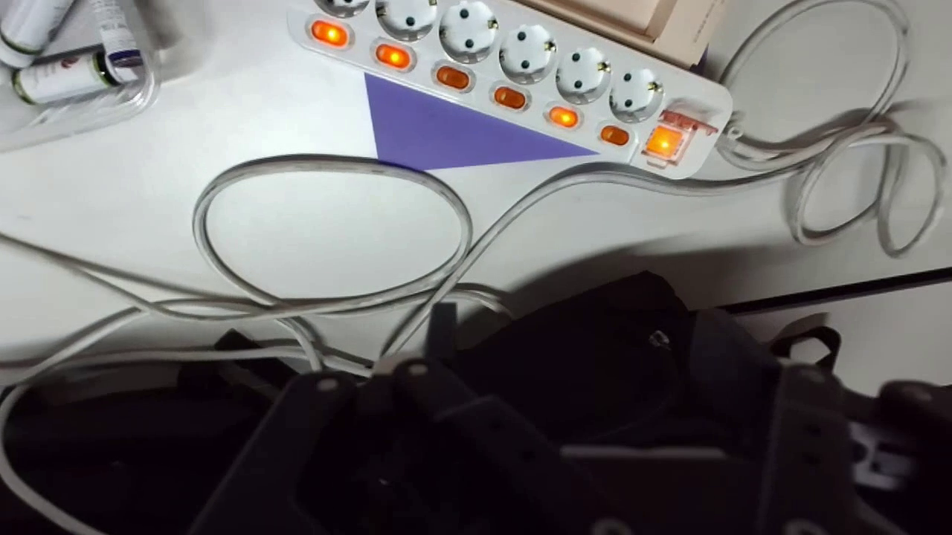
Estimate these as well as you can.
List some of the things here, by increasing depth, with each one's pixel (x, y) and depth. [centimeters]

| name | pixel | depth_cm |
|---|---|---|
| white cylindrical bottle | [122, 50] | 34.6 |
| white cylindrical bottle | [67, 77] | 36.7 |
| white power strip | [509, 62] | 38.2 |
| clear plastic tray | [22, 125] | 38.7 |
| black bag | [623, 362] | 40.2 |
| purple triangle | [413, 128] | 42.4 |
| white cable | [146, 296] | 47.7 |

